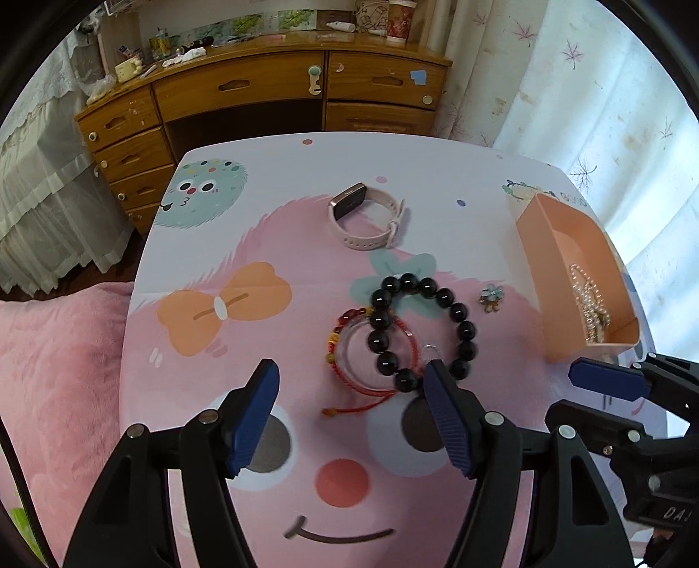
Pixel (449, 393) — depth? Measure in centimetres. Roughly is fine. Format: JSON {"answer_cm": 9}
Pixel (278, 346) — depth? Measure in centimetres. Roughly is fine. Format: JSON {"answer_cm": 18}
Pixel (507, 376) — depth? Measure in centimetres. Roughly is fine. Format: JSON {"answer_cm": 18}
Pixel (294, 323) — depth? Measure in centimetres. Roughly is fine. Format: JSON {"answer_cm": 19}
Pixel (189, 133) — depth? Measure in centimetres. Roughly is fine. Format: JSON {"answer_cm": 63}
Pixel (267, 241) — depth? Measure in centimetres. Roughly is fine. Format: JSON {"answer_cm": 22}
